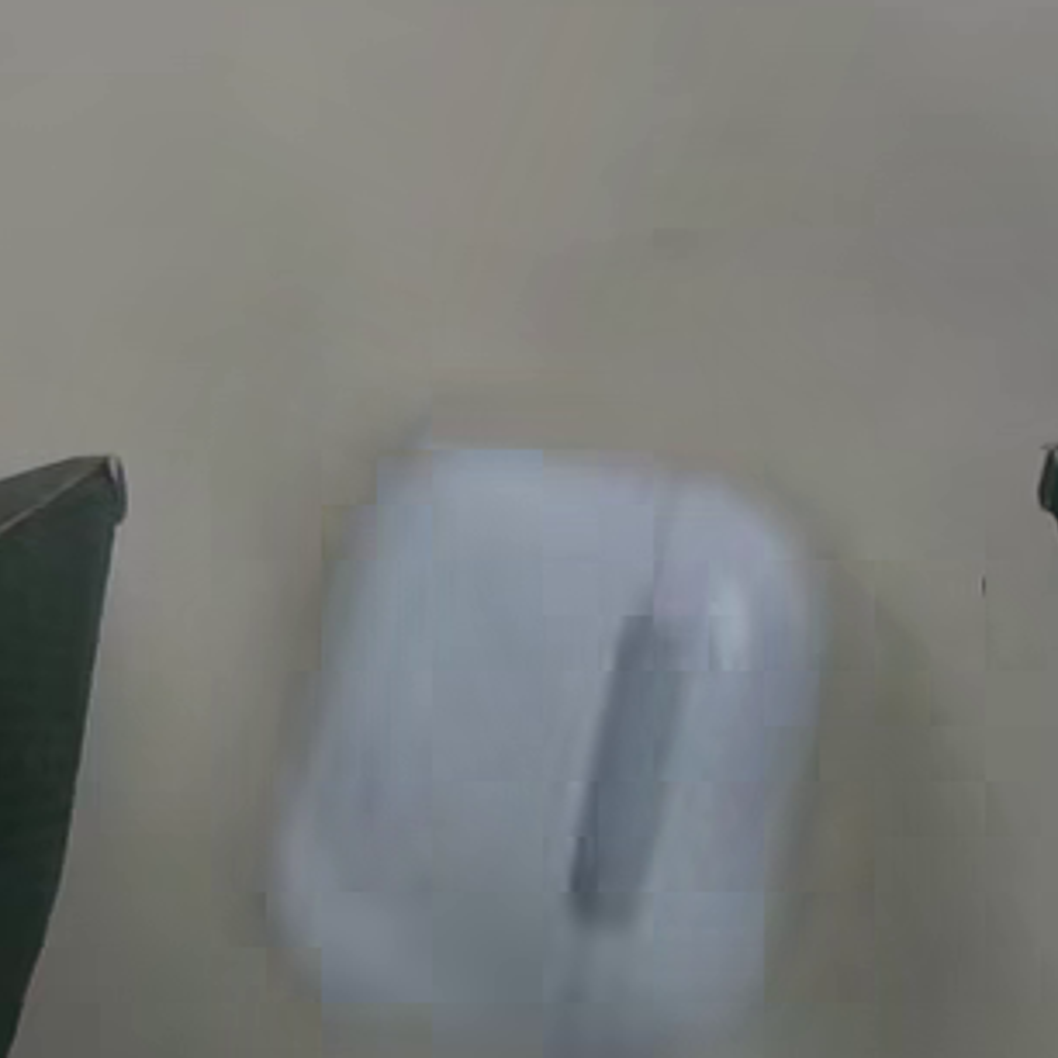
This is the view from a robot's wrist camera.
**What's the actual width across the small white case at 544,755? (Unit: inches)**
Approximately 1.5 in

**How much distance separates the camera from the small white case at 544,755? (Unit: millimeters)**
Approximately 103 mm

